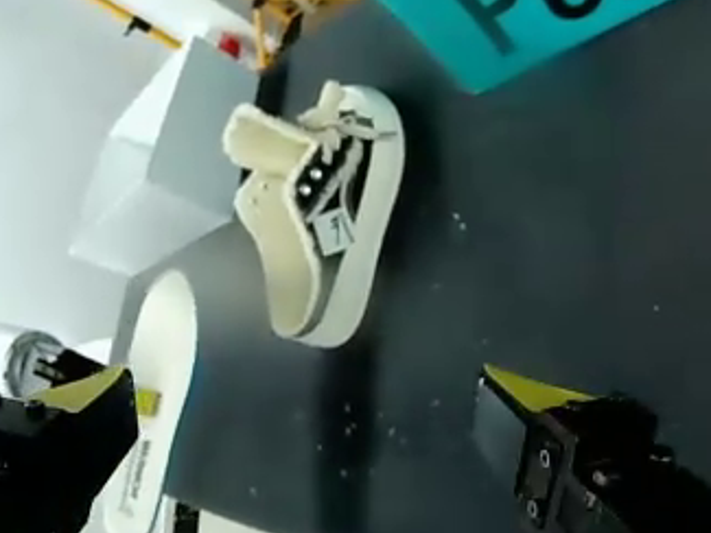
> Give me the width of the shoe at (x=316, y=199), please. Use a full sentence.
The real width of the shoe at (x=316, y=199) is roughly 13.7 centimetres.
